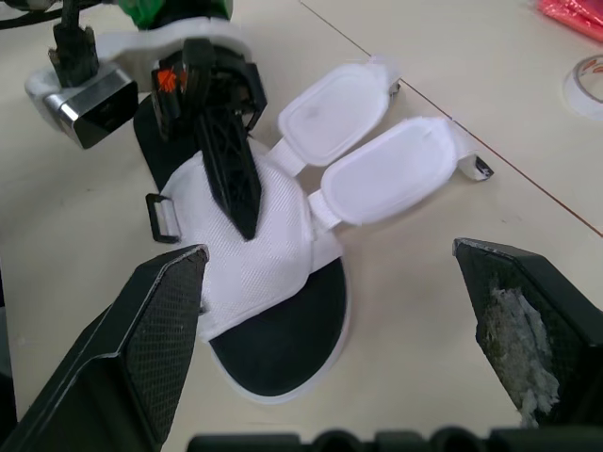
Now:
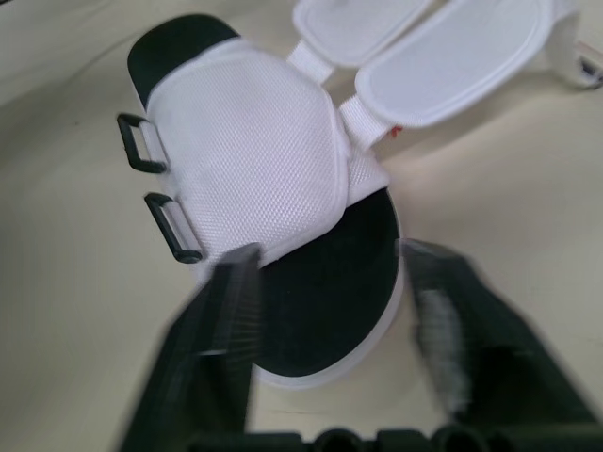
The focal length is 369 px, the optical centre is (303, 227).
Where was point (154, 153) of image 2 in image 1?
[171, 228]
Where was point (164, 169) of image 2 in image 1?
[177, 240]
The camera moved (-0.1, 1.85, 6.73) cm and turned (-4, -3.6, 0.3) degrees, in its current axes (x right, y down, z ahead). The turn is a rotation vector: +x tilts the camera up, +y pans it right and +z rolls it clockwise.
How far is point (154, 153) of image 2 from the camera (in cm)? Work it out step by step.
Match in image 1: (171, 228)
Lens distortion: small
Corrected for the turn = (171, 228) rotated by (4, 3.6, -0.3) degrees = (196, 203)
Shift in y = 203 − 153 = 50 px
Pixels from centre = 203 − 227 = -24 px
Depth = (focal length × move down − pixels from centre × move ahead) / shift = (369 × 1.85 − (-24) × 6.73) / 50 = (682.65 − (-161.52)) / 50 = 844.17 / 50 = 16.9 cm
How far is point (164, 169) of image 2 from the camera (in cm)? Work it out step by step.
Match in image 1: (177, 240)
Lens distortion: small
Corrected for the turn = (177, 240) rotated by (4, 3.6, -0.3) degrees = (202, 215)
Shift in y = 215 − 169 = 46 px
Pixels from centre = 215 − 227 = -12 px
Depth = (focal length × move down − pixels from centre × move ahead) / shift = (369 × 1.85 − (-12) × 6.73) / 46 = (682.65 − (-80.76)) / 46 = 763.41 / 46 = 16.6 cm
